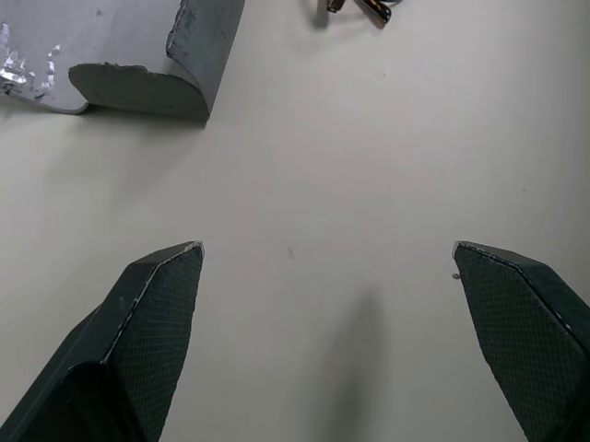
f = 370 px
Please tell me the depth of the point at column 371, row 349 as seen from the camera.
12.3 centimetres
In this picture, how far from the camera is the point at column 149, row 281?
7.0 centimetres
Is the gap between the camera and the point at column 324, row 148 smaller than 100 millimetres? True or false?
false
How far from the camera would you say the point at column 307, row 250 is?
13.6 centimetres
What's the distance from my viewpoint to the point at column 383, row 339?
12.4 centimetres
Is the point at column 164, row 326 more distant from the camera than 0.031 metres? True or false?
true
